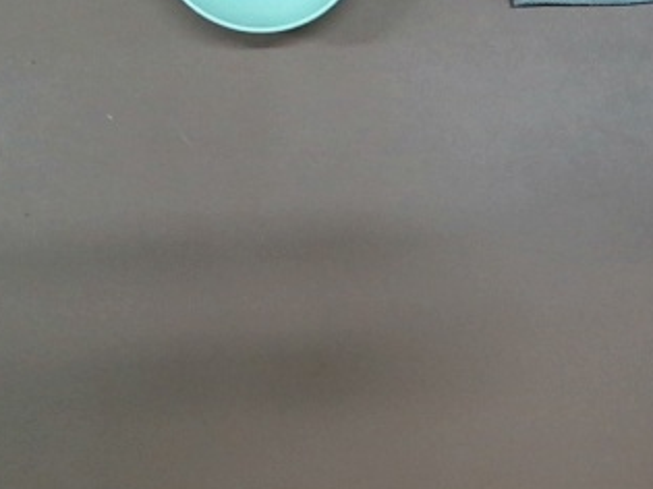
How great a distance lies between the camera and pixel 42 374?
1.981 ft

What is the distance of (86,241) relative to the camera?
0.589 m

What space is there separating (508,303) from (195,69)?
0.269m

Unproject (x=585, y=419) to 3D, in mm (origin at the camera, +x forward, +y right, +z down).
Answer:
(551, 183, 125)

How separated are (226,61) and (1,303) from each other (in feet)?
0.772

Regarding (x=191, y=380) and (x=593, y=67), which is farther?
(x=191, y=380)

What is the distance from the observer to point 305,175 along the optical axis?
561 millimetres

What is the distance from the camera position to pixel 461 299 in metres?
0.555

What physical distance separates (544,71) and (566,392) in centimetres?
22.5

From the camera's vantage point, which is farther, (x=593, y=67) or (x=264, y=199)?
(x=264, y=199)

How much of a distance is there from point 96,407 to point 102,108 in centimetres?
21.1

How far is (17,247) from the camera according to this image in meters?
0.596

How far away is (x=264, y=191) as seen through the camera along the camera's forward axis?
1.859 feet

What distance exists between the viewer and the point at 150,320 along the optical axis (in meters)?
0.588

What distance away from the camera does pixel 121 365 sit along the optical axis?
59.5cm

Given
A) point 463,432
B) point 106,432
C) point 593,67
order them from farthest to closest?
point 106,432 → point 463,432 → point 593,67

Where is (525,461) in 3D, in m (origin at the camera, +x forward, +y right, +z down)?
(0.561, 0.142, 0.155)

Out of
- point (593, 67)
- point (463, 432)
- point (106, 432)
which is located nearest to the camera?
point (593, 67)

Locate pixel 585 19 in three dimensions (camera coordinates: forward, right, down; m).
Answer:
(0.522, 0.175, -0.152)

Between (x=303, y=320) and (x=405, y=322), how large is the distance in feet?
0.234

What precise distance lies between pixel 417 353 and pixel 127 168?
0.239 metres

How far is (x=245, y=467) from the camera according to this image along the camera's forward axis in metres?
0.590

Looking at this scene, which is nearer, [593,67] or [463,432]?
[593,67]
